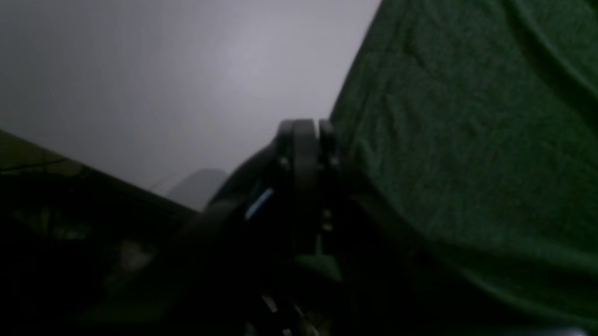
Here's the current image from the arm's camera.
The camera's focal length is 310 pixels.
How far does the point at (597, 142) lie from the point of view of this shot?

21.2 cm

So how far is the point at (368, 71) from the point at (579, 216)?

17.4 cm

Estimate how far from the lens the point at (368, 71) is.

20.1 cm

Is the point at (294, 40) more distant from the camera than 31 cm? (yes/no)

no

